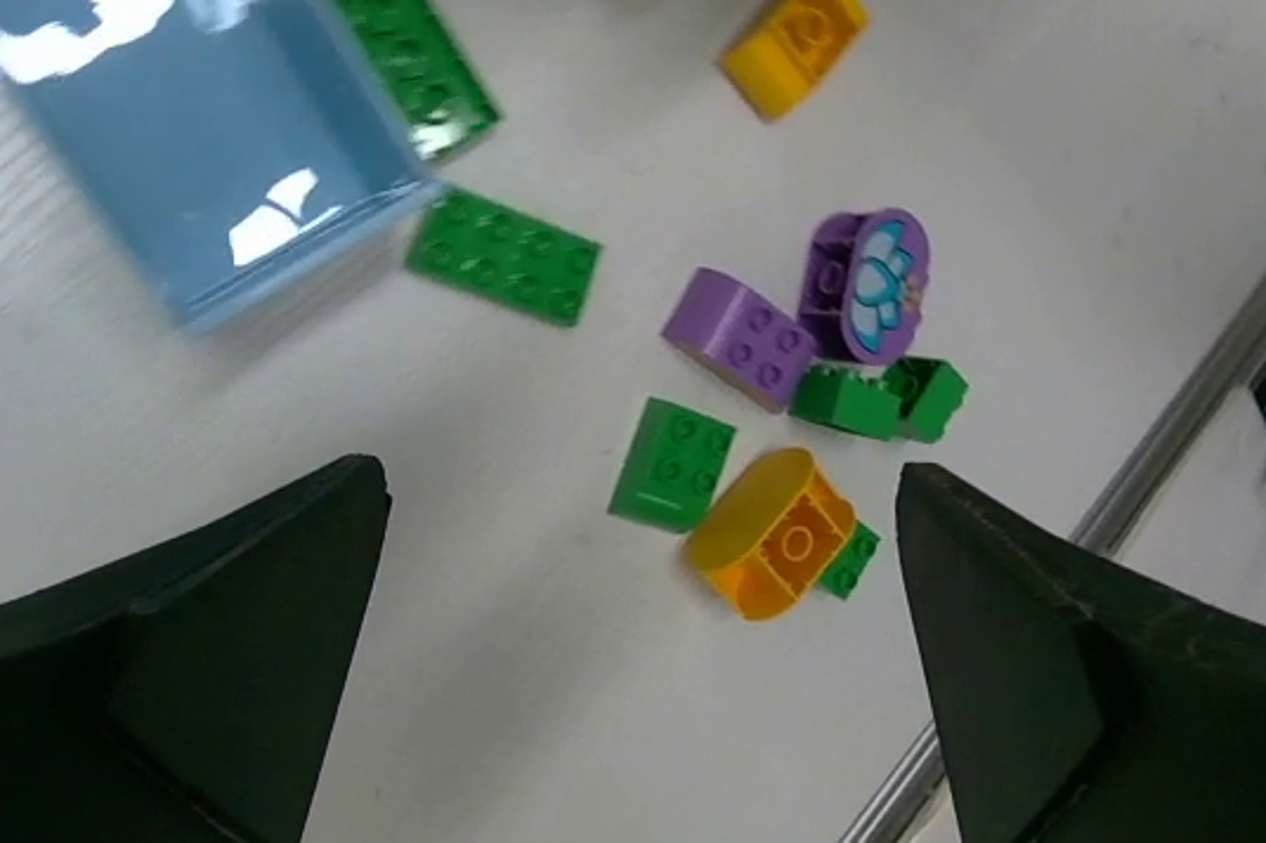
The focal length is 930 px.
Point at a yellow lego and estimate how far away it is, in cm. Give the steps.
Pixel: (806, 31)
Edge pixels: (766, 12), (829, 69)
Size in pixels = √((829 - 766)² + (69 - 12)²) = 85 px
Actual size ≈ 3.4 cm
Distance from the camera = focal length × actual size / size in pixels = 930 × 3.4 / 85 = 37.2 cm
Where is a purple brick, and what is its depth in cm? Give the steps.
Pixel: (726, 327)
Edge pixels: (681, 298), (803, 376)
Size in pixels = √((803 - 681)² + (376 - 298)²) = 145 px
Actual size ≈ 5.8 cm
Distance from the camera = focal length × actual size / size in pixels = 930 × 5.8 / 145 = 37.2 cm
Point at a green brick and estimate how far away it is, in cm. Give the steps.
Pixel: (679, 449)
Edge pixels: (653, 523), (693, 412)
Size in pixels = √((693 - 653)² + (523 - 412)²) = 118 px
Actual size ≈ 4.4 cm
Distance from the camera = focal length × actual size / size in pixels = 930 × 4.4 / 118 = 34.7 cm
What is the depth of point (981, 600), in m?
0.107
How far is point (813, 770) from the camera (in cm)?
41.5
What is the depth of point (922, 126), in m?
0.410
